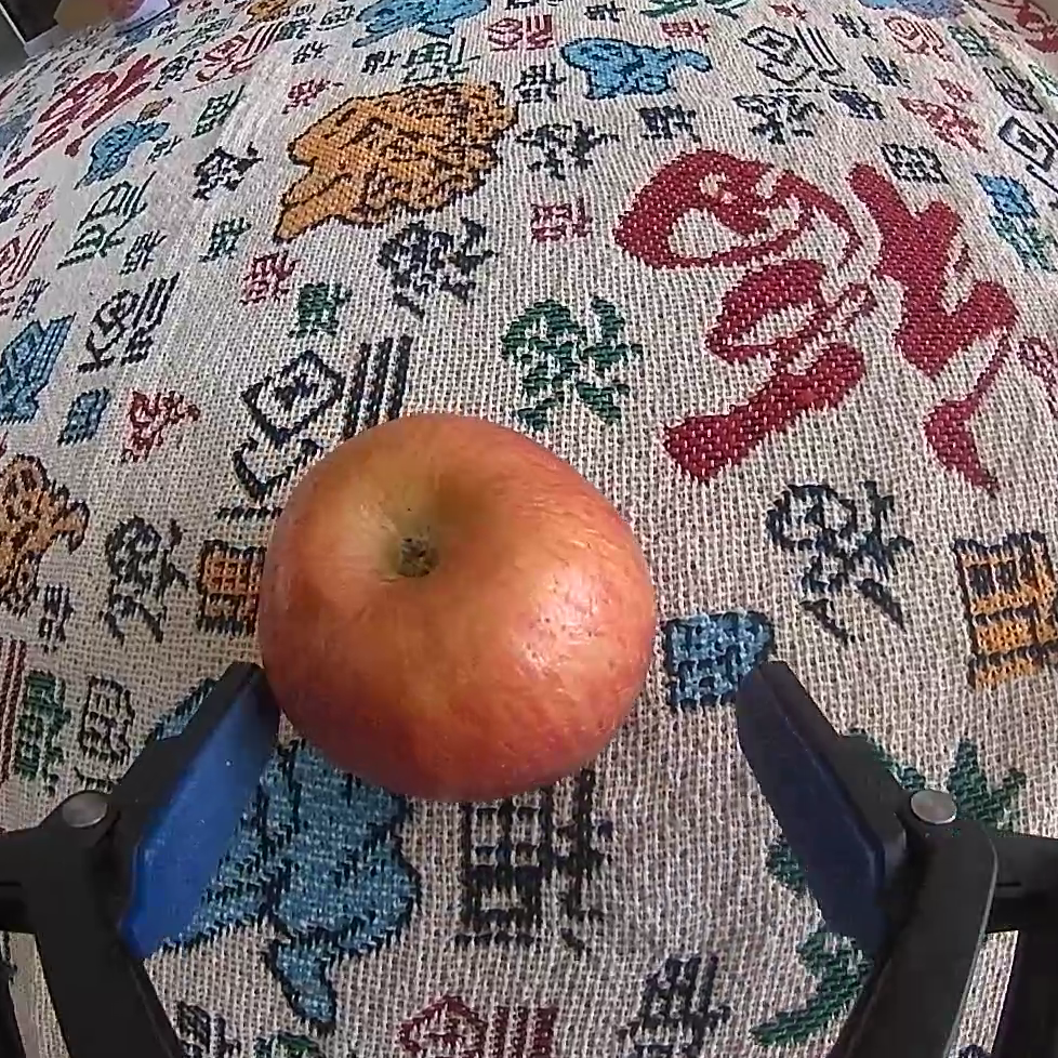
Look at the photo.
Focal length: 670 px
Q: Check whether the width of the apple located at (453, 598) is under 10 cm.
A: Yes.
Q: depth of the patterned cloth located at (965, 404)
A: Around 14.1 cm.
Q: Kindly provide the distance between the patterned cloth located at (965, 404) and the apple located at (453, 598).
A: Somewhere around 14.1 cm.
